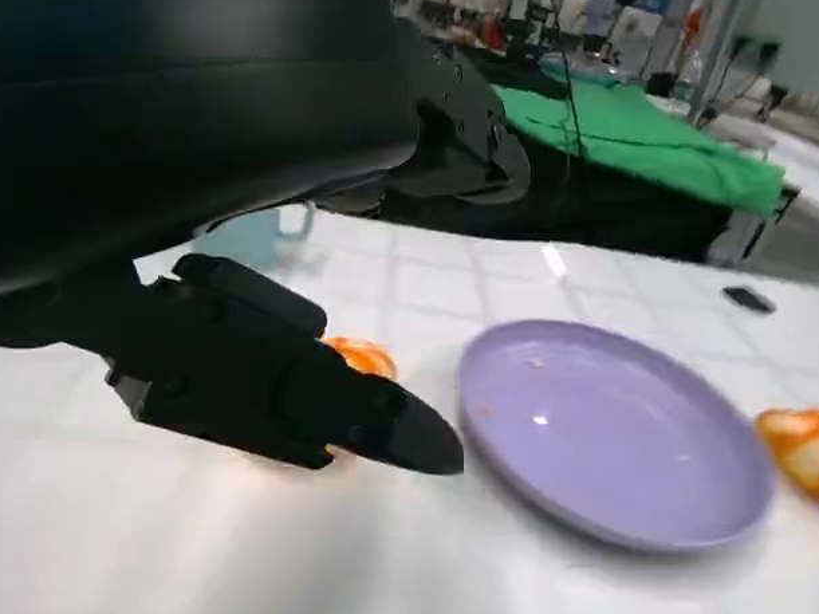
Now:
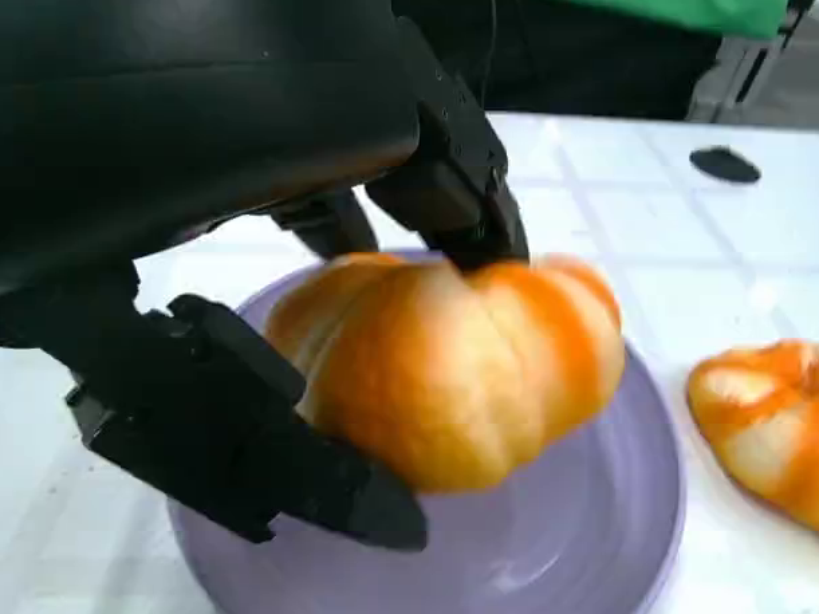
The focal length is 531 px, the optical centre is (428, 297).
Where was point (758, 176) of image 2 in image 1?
[774, 309]
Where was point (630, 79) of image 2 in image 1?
[662, 232]
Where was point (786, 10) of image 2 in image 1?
[779, 197]
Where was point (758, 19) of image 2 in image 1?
[758, 200]
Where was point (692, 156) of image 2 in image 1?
[722, 291]
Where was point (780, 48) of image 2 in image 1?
[774, 223]
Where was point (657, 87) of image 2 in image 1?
[682, 240]
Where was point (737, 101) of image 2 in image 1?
[743, 257]
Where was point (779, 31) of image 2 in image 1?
[774, 211]
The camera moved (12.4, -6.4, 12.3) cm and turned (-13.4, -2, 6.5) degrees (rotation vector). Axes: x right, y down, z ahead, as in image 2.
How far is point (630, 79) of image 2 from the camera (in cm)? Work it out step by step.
In image 1: (662, 232)
Lens distortion: small
With the camera's turn undone = (662, 232) rotated by (13.4, 2, -6.5) degrees = (684, 67)
Shift in x = 684 − 630 = 54 px
Pixels from centre = 684 − 428 = 256 px
Depth = (focal length × move right − pixels from centre × move ahead) / shift = (531 × 12.4 − 256 × 12.3) / 54 = (6584.4 − 3148.8) / 54 = 3435.6 / 54 = 63.6 cm
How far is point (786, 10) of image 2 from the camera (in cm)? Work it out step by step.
In image 1: (779, 197)
Lens distortion: small
With the camera's turn undone = (779, 197) rotated by (13.4, 2, -6.5) degrees = (816, 9)
Shift in x = 816 − 786 = 30 px
Pixels from centre = 816 − 428 = 388 px
Depth = (focal length × move right − pixels from centre × move ahead) / shift = (531 × 12.4 − 388 × 12.3) / 30 = (6584.4 − 4772.4) / 30 = 1812 / 30 = 60.4 cm
